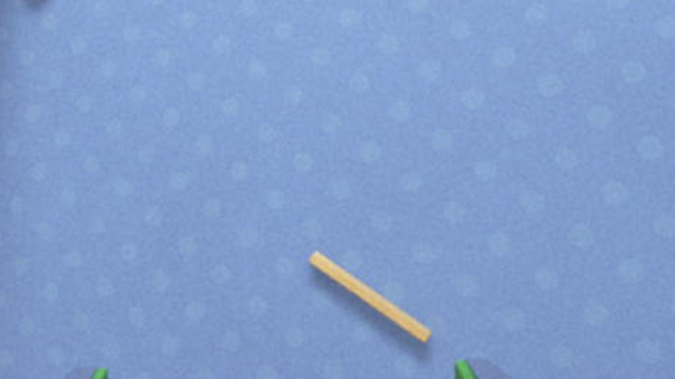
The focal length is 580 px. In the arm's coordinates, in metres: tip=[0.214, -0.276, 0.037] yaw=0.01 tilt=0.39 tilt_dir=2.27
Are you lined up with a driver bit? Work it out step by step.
Driver bit: pixel (369, 297)
Going straight down, the gripper lands at: (333, 298)
Offset right in the image ≈ 0.012 m
Offset up in the image ≈ 0.001 m
Image right, in the arm's axes = (cos(yaw), sin(yaw)) = (cos(0.01), sin(0.01)) = (1.000, 0.010)
Image up, in the arm's axes = (-sin(yaw), cos(yaw)) = (-0.010, 1.000)
Move = offset right · image right + offset up · image up = 0.012 · (1.000, 0.010) + 0.001 · (-0.010, 1.000) = (0.012, 0.001) m
Goal = tip + move = (0.214, -0.276) + (0.012, 0.001) = (0.226, -0.275) m
Distance to move = √(0.012² + 0.001²) = 0.012 m
Lined up (within 0.02 m)? 0.012 < 0.02, so yes
